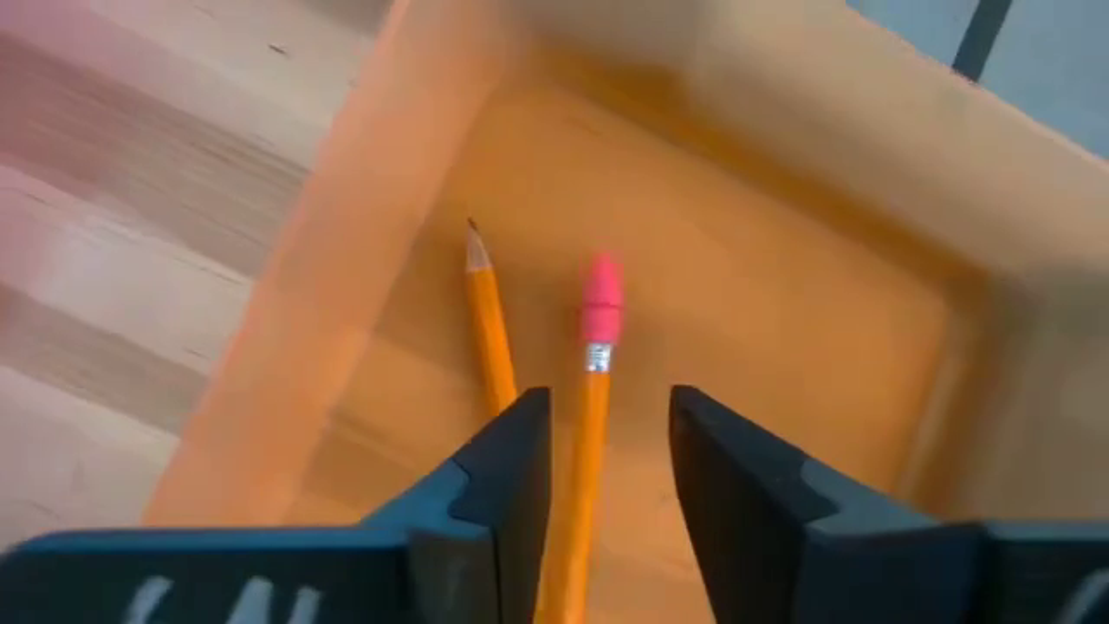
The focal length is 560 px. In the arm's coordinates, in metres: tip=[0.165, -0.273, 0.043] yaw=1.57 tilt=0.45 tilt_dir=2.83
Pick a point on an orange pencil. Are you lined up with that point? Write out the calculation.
Orange pencil: pixel (494, 354)
Spot straight below the gripper: (582, 393)
Offset right in the picture ≈ -0.023 m
Offset up in the picture ≈ 0.010 m
Picture right, in the arm's axes = (cos(yaw), sin(yaw)) = (cos(1.57), sin(1.57)) = (0.001, 1.000)
Picture up, in the arm's axes = (-sin(yaw), cos(yaw)) = (-1.000, 0.001)
Move = offset right · picture right + offset up · picture up = -0.023 · (0.001, 1.000) + 0.010 · (-1.000, 0.001) = (-0.010, -0.023) m
Goal = tip + move = (0.165, -0.273) + (-0.010, -0.023) = (0.155, -0.296) m
Distance to move = √((-0.010)² + (-0.023)²) = 0.025 m
Lined up (within 0.02 m)? 0.025 ≥ 0.02, so no
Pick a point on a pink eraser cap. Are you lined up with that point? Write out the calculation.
Pink eraser cap: pixel (602, 309)
Spot straight below the gripper: (582, 393)
Offset right in the picture ≈ 0.006 m
Offset up in the picture ≈ 0.022 m
Picture right, in the arm's axes = (cos(yaw), sin(yaw)) = (cos(1.57), sin(1.57)) = (0.001, 1.000)
Picture up, in the arm's axes = (-sin(yaw), cos(yaw)) = (-1.000, 0.001)
Move = offset right · picture right + offset up · picture up = 0.006 · (0.001, 1.000) + 0.022 · (-1.000, 0.001) = (-0.022, 0.006) m
Goal = tip + move = (0.165, -0.273) + (-0.022, 0.006) = (0.143, -0.267) m
Distance to move = √((-0.022)² + 0.006²) = 0.023 m
Lined up (within 0.02 m)? 0.023 ≥ 0.02, so no
